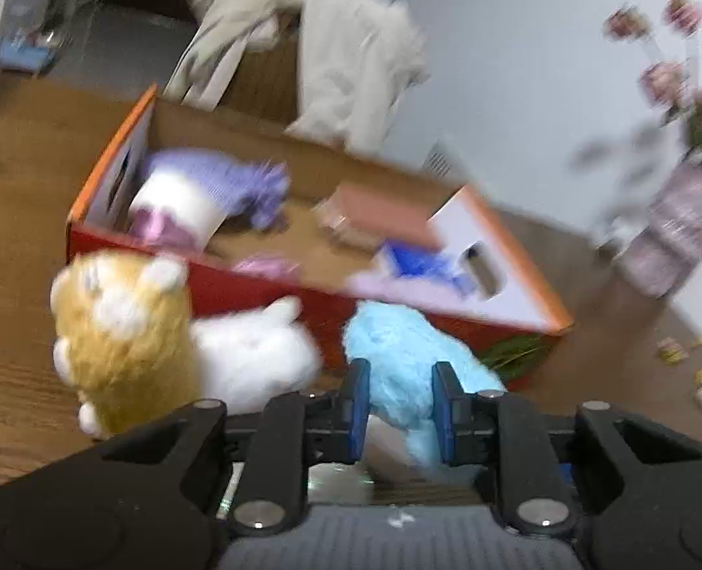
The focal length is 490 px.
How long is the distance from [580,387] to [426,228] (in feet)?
0.70

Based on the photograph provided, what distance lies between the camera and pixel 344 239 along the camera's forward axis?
425mm

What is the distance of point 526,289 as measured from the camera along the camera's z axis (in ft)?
1.23

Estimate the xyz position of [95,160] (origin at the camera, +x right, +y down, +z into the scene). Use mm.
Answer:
(-232, -106, 382)

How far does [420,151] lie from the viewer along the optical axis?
169.8cm

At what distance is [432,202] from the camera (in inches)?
19.70

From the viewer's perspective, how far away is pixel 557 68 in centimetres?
111.8

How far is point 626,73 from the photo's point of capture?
906mm

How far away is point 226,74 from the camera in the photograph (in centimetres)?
95.7

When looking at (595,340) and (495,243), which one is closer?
(495,243)

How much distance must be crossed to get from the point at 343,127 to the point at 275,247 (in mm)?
741

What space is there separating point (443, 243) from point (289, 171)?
0.549 ft

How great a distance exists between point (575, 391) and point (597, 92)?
89.9cm

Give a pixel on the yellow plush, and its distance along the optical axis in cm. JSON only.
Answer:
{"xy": [124, 338], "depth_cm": 14.7}

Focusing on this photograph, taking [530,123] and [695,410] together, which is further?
[530,123]

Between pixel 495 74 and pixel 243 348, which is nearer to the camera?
pixel 243 348

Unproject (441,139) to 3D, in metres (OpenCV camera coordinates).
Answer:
(0.305, -0.494, 1.581)

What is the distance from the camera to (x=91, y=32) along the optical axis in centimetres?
290.6
